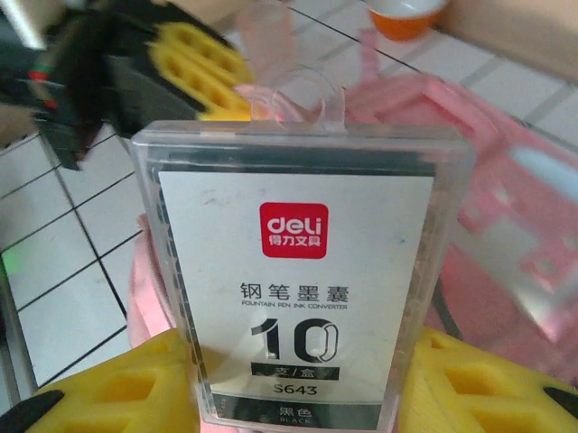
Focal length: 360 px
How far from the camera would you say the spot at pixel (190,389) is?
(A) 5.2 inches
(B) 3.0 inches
B
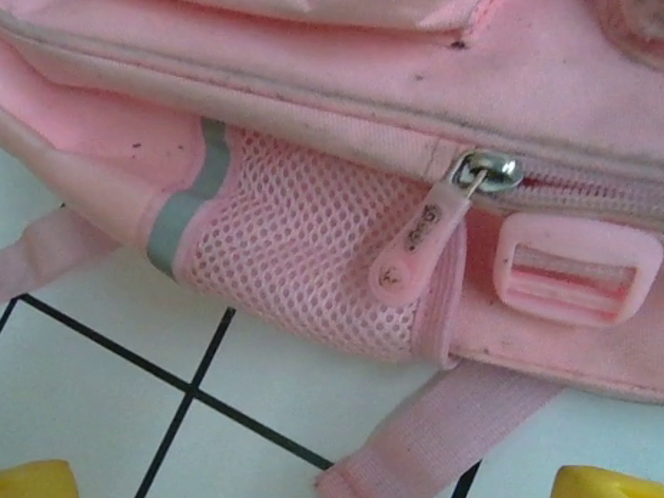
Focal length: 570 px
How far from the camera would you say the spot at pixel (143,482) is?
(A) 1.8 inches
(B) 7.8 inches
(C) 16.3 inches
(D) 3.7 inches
B
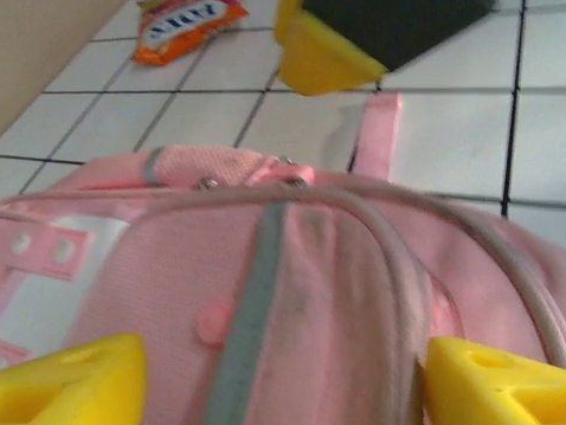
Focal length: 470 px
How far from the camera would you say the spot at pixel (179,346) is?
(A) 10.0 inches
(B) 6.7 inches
B
